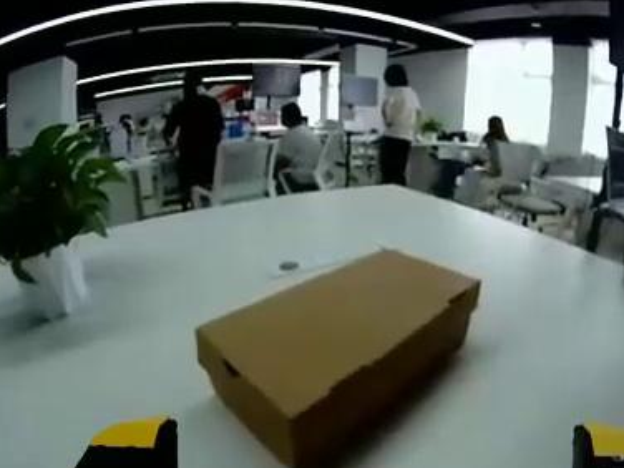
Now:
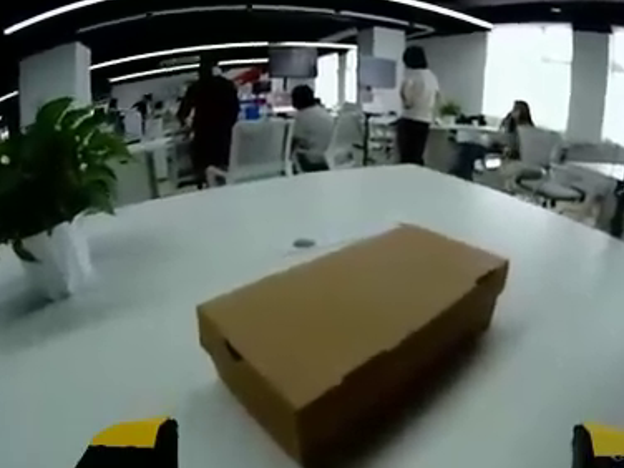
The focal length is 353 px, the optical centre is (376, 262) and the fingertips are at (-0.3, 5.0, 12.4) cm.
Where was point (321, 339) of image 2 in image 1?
[310, 356]
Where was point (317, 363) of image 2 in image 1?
[307, 376]
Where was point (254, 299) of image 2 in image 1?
[249, 321]
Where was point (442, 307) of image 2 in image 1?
[418, 325]
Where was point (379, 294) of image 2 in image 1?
[361, 315]
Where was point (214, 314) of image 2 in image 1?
[213, 335]
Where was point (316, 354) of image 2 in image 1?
[305, 369]
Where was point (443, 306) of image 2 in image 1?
[420, 324]
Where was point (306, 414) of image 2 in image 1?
[298, 422]
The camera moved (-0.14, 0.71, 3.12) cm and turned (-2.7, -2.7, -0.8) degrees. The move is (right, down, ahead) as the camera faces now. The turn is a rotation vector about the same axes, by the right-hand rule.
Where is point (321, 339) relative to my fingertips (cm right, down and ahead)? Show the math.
Match in image 1: (310, 356)
Lens distortion: small
Corrected for the turn = (310, 356) rotated by (2.7, 2.7, 0.8) degrees = (327, 337)
Disparity in x = 327 - 321 = 6 px, too small to triangulate
Depth ≈ 26.0 cm
Right of the camera ≈ -4.2 cm
Down from the camera ≈ 5.8 cm
From the fingertips = (right, down, depth) - fingertips = (-4.2, 5.8, 26.0) - (-0.3, 5.0, 12.4) = (-3.9, 0.8, 13.6) cm
Between the fingers? no
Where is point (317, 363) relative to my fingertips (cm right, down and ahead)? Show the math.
Match in image 1: (307, 376)
Lens distortion: small
Corrected for the turn = (307, 376) rotated by (2.7, 2.7, 0.8) degrees = (324, 356)
Disparity in x = 324 - 317 = 7 px, too small to triangulate
Depth ≈ 23.5 cm
Right of the camera ≈ -4.1 cm
Down from the camera ≈ 7.0 cm
From the fingertips = (right, down, depth) - fingertips = (-4.1, 7.0, 23.5) - (-0.3, 5.0, 12.4) = (-3.8, 2.0, 11.1) cm
Between the fingers? no
